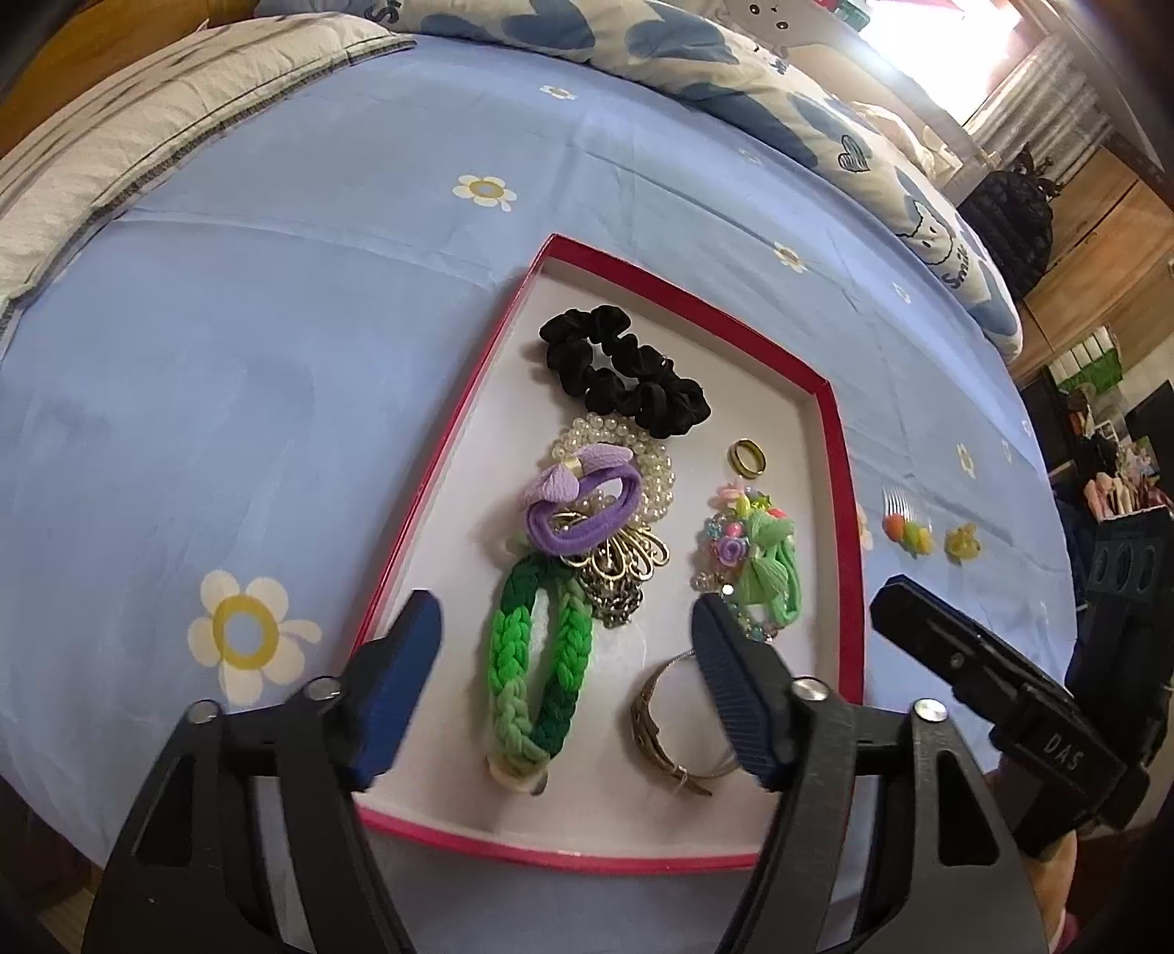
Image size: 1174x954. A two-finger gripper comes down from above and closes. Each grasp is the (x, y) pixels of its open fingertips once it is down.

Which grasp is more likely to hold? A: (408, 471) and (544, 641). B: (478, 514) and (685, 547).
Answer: B

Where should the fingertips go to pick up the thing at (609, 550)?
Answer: [[536, 453], [661, 604]]

